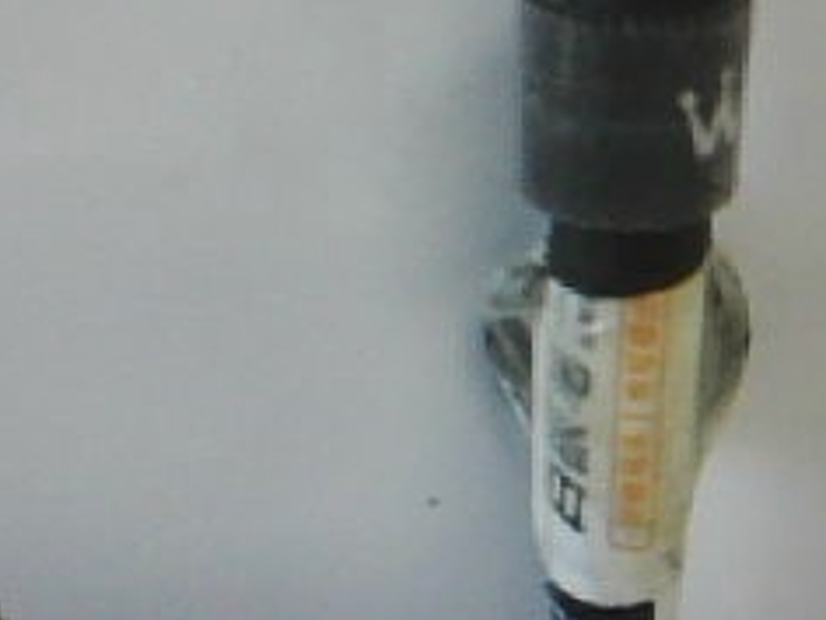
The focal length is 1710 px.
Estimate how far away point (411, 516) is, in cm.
21.5
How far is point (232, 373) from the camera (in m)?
0.203
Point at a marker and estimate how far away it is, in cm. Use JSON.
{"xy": [621, 327], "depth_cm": 16.9}
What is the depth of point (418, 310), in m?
0.199
